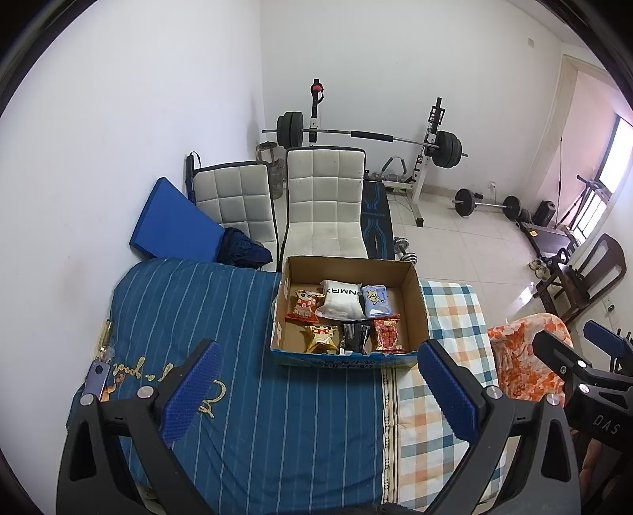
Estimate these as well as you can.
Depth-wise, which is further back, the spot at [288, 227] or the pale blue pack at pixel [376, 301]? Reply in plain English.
Of the pair the spot at [288, 227] and the pale blue pack at pixel [376, 301], the one farther out is the spot at [288, 227].
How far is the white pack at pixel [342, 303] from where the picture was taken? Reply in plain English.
The white pack at pixel [342, 303] appears at a camera distance of 58.7 centimetres.
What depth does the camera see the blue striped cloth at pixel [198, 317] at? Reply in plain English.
From where the picture was taken, the blue striped cloth at pixel [198, 317] is about 59.4 centimetres away.
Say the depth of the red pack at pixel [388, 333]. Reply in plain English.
The red pack at pixel [388, 333] lies at roughly 55.5 centimetres from the camera.
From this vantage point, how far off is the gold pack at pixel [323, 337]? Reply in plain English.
From where the picture was taken, the gold pack at pixel [323, 337] is about 53.0 centimetres away.
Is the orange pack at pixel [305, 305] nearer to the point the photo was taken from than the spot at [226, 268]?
Yes.
